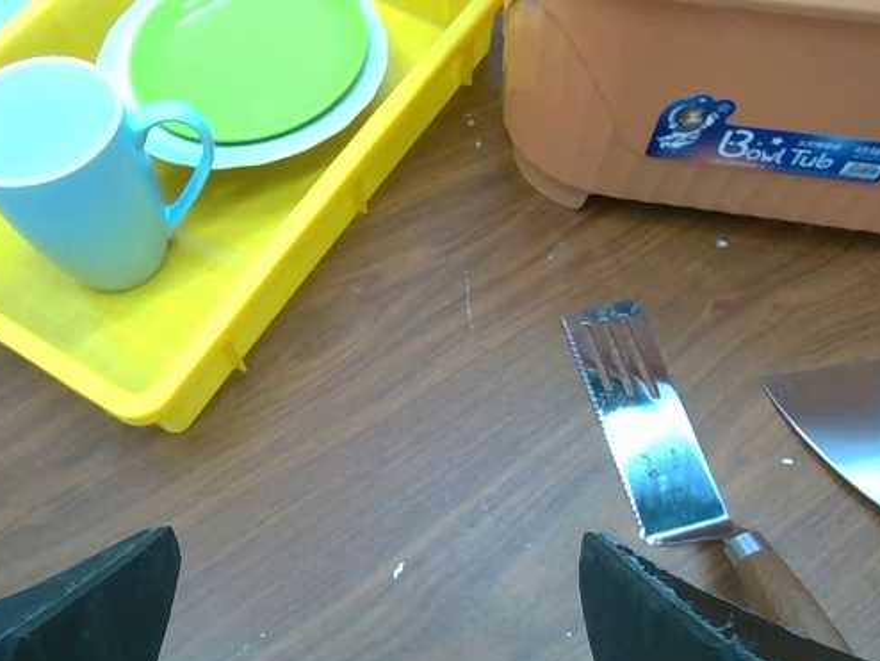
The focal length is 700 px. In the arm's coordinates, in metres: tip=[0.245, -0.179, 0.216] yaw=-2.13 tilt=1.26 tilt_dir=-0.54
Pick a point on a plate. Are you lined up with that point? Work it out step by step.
Plate: pixel (262, 66)
Spot straight below the gripper: (413, 653)
Offset right in the image ≈ -0.091 m
Offset up in the image ≈ 0.342 m
Image right, in the arm's axes = (cos(yaw), sin(yaw)) = (cos(-2.13), sin(-2.13)) = (-0.531, -0.848)
Image up, in the arm's axes = (-sin(yaw), cos(yaw)) = (0.848, -0.531)
Move = offset right * image right + offset up * image up = -0.091 * (-0.531, -0.848) + 0.342 * (0.848, -0.531) = (0.338, -0.104) m
New position = tip + move = (0.245, -0.179) + (0.338, -0.104) = (0.583, -0.283) m
Length of the move = sqrt(0.338^2 + (-0.104)^2) = 0.354 m
Lined up (within 0.02 m)? 0.354 >= 0.02, so no
